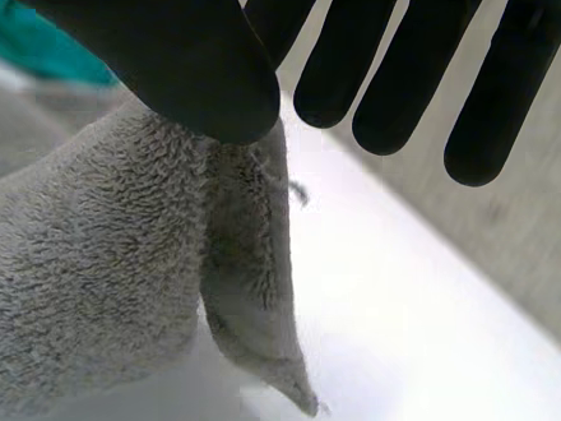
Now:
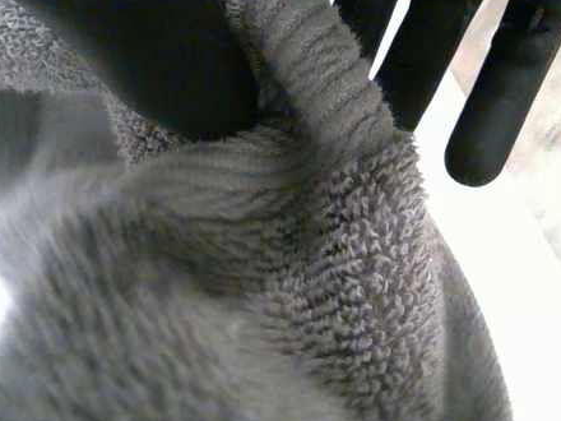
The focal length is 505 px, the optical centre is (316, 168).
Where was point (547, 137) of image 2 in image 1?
[489, 212]
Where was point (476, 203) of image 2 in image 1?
[452, 295]
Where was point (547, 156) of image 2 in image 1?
[494, 229]
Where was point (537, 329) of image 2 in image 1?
[553, 402]
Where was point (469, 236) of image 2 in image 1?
[459, 331]
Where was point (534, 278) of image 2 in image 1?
[530, 350]
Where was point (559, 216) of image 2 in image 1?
[526, 281]
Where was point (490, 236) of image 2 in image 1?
[476, 324]
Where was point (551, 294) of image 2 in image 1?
[549, 359]
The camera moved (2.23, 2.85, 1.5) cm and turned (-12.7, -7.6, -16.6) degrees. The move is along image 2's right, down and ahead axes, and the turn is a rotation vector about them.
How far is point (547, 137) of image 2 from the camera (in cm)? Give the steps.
Match in image 1: (489, 212)
Lens distortion: small
With the camera's turn undone = (489, 212) rotated by (12.7, 7.6, 16.6) degrees = (561, 161)
Disparity in y = 161 - 137 = 24 px
Pixels from centre = 161 - 168 = -7 px
Depth = (focal length · move down - pixels from centre · move ahead) / disparity = (505 · 2.85 - (-7) · 1.5) / 24 = (1439.25 - (-10.5)) / 24 = 1449.75 / 24 = 60.4 cm
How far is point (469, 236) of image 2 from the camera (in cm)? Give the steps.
Match in image 1: (459, 331)
Lens distortion: small
With the camera's turn undone = (459, 331) rotated by (12.7, 7.6, 16.6) degrees = (487, 262)
Disparity in y = 262 - 236 = 26 px
Pixels from centre = 262 - 168 = 94 px
Depth = (focal length · move down - pixels from centre · move ahead) / disparity = (505 · 2.85 - 94 · 1.5) / 26 = (1439.25 - 141) / 26 = 1298.25 / 26 = 49.9 cm
